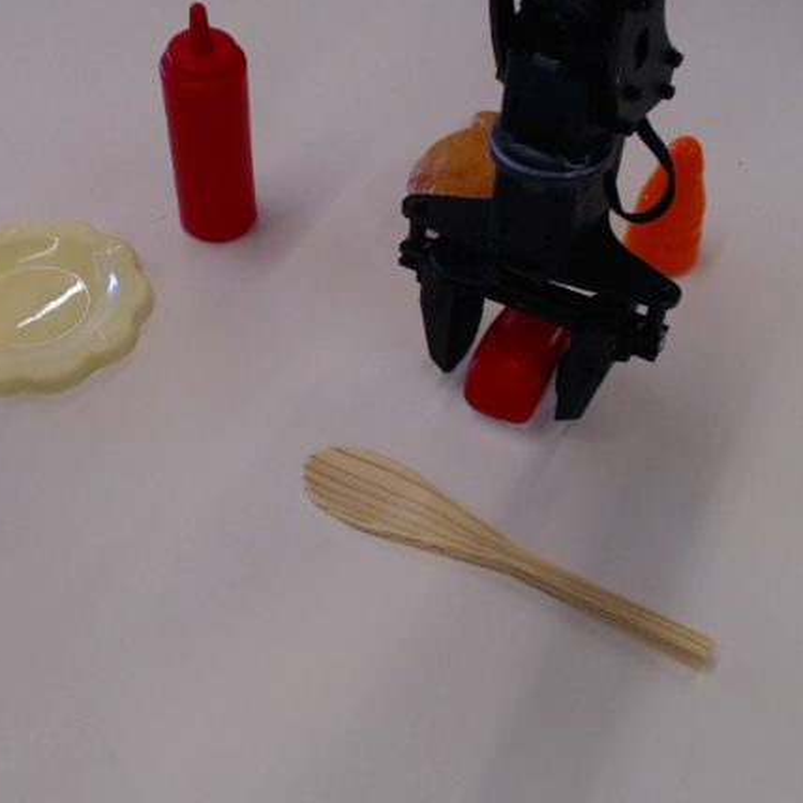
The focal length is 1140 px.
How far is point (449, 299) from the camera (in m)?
0.416
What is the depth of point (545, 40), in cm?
34.2
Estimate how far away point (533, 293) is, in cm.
40.7
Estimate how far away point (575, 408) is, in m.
0.418
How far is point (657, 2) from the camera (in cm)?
32.0
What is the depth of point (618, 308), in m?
0.390
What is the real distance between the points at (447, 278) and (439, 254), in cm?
1.0
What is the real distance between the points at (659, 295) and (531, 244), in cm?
4.5
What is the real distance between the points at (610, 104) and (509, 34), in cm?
4.0
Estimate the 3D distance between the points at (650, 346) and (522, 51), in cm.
11.5
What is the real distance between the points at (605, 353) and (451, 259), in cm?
6.4
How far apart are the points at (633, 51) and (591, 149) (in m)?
0.040
